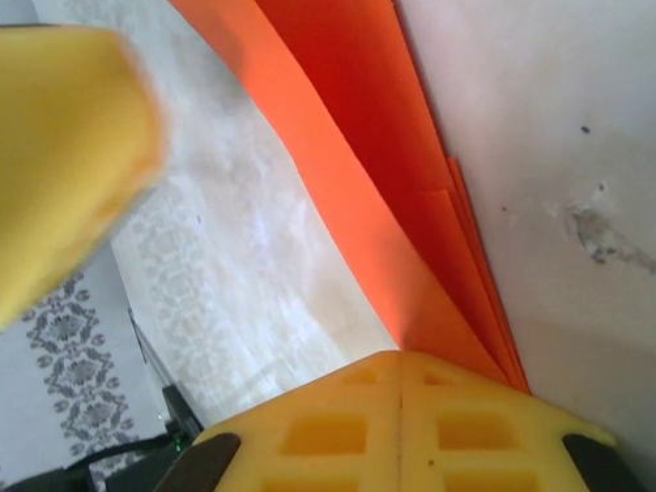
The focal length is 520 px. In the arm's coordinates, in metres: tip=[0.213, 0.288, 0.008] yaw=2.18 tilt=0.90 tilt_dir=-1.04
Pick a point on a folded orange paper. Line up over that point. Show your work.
Folded orange paper: at (337, 35)
Going straight down, the gripper lands at: (427, 366)
Gap right in the picture ≈ -0.013 m
Gap up in the picture ≈ 0.059 m
Picture right, in the arm's axes = (cos(yaw), sin(yaw)) = (cos(2.18), sin(2.18)) = (-0.572, 0.820)
Picture up, in the arm's axes = (-sin(yaw), cos(yaw)) = (-0.820, -0.572)
Move = gap right * picture right + gap up * picture up = -0.013 * (-0.572, 0.820) + 0.059 * (-0.820, -0.572) = (-0.041, -0.044) m
Target = tip + move = (0.213, 0.288) + (-0.041, -0.044) = (0.172, 0.244) m
Length of the move = sqrt((-0.041)^2 + (-0.044)^2) = 0.060 m
Lined up before the move (within 0.02 m)? 0.060 >= 0.02, so no
